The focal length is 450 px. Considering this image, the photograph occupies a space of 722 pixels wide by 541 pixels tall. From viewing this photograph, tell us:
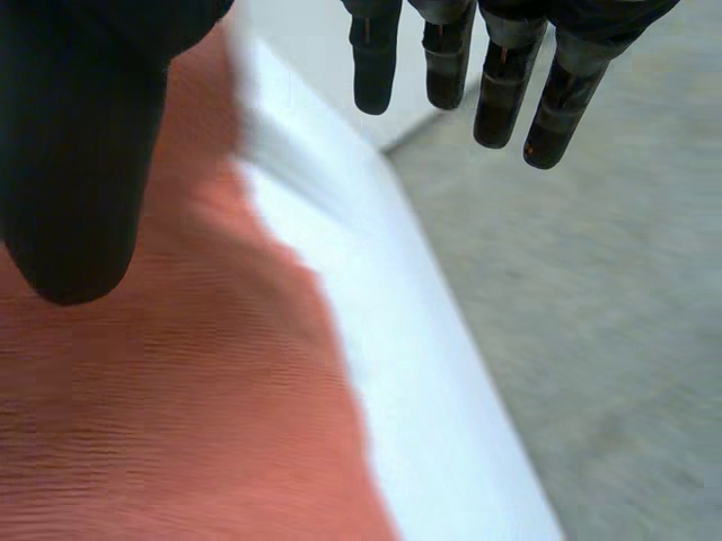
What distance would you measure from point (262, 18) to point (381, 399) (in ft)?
1.74

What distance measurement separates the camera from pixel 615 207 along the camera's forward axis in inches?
24.04

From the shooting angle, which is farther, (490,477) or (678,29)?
(678,29)

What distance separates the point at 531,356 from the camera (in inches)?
23.98

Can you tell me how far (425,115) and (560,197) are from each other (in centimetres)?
30.2

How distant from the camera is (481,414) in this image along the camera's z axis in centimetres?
51.6

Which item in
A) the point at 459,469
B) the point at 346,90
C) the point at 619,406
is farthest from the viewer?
the point at 346,90

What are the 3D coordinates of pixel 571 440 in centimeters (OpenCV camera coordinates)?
(26.7, 21.6, 55.0)

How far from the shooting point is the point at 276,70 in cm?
59.6

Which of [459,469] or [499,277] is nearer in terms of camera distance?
[459,469]

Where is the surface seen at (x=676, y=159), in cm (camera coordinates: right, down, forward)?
(42.5, -14.3, 58.6)

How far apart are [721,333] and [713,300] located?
39 mm

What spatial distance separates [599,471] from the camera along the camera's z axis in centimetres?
52.3

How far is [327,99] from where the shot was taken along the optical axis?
72.8cm

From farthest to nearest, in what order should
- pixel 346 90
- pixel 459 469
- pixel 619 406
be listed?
pixel 346 90 → pixel 619 406 → pixel 459 469

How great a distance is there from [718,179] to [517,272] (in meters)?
0.27

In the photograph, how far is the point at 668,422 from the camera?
0.50m

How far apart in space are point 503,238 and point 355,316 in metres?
0.38

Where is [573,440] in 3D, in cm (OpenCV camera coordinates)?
(26.9, 21.6, 54.8)

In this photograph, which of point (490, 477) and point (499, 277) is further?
point (499, 277)

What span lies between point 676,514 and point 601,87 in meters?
0.58

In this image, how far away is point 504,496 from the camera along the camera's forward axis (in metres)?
0.44

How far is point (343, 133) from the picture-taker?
70.2 centimetres
